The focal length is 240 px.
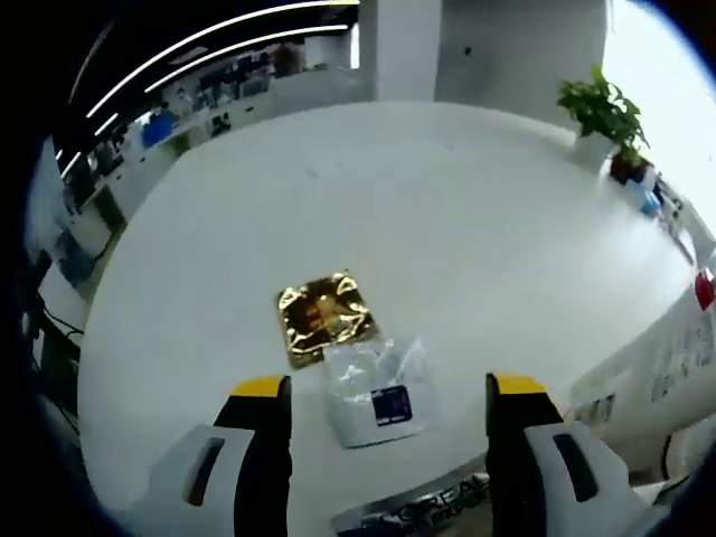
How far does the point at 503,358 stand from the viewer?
0.141m

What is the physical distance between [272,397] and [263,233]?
7.46 inches

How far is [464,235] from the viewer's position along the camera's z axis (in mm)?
220

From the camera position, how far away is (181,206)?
0.931 feet

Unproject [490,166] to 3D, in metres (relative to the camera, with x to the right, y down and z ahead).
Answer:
(0.185, -0.184, 0.337)

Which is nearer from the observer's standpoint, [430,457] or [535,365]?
[430,457]

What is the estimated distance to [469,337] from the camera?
0.503 feet

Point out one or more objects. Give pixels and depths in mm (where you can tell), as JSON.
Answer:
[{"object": "crinkled gold foil sachet", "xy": [323, 319], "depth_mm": 163}, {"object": "glossy white table", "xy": [448, 201], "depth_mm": 257}, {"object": "clear plastic sachet", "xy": [378, 392]}]

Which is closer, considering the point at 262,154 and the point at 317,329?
the point at 317,329

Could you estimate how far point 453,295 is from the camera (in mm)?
176

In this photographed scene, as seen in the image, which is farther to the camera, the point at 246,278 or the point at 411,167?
the point at 411,167

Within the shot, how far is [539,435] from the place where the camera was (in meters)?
0.053

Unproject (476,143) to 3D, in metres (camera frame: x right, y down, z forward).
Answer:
(0.199, -0.275, 0.410)

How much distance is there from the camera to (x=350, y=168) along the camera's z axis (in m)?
0.313

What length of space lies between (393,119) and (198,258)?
1.766 feet

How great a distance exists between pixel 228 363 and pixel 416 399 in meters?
0.132

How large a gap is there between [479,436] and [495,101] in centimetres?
283.4

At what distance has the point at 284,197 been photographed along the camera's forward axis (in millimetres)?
268
